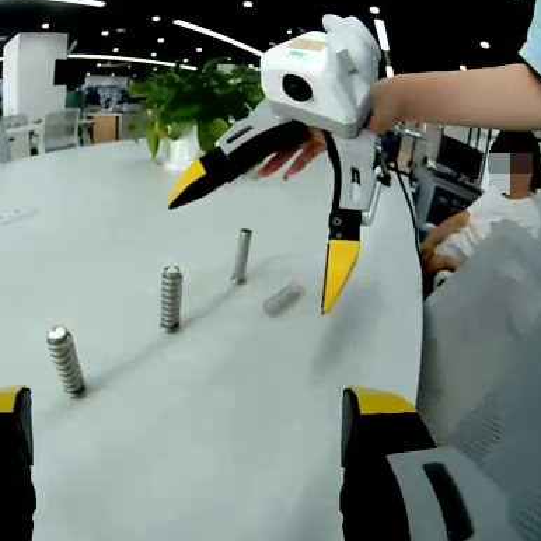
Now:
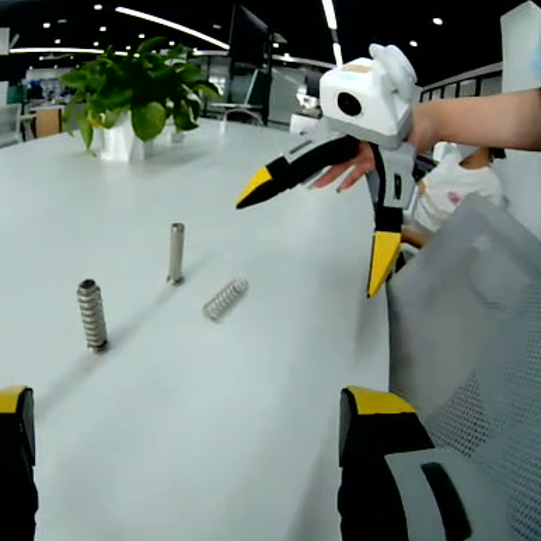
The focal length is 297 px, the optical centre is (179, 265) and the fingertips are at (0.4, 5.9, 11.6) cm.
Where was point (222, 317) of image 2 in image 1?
[279, 316]
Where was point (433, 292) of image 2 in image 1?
[463, 312]
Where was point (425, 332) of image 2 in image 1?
[452, 348]
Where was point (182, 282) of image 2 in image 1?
[245, 282]
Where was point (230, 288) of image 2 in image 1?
[288, 290]
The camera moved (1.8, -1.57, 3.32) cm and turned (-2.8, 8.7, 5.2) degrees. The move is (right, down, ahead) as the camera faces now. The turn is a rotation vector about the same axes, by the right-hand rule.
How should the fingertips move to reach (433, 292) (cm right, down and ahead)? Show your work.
In image 1: (463, 312)
Lens distortion: too large to triangulate
Depth ≈ 20.7 cm
Right of the camera ≈ 24.4 cm
Down from the camera ≈ 2.6 cm
Offset = (right, down, depth) - fingertips = (24.4, 2.6, 20.7) - (0.4, 5.9, 11.6) = (24.0, -3.3, 9.1) cm
Between the fingers? no
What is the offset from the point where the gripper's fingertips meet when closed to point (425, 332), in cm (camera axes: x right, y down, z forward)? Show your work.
In image 1: (452, 348)
Lens distortion: too large to triangulate
Depth ≈ 19.4 cm
Right of the camera ≈ 22.1 cm
Down from the camera ≈ 6.1 cm
Offset = (right, down, depth) - fingertips = (22.1, 6.1, 19.4) - (0.4, 5.9, 11.6) = (21.7, 0.2, 7.8) cm
Between the fingers? no
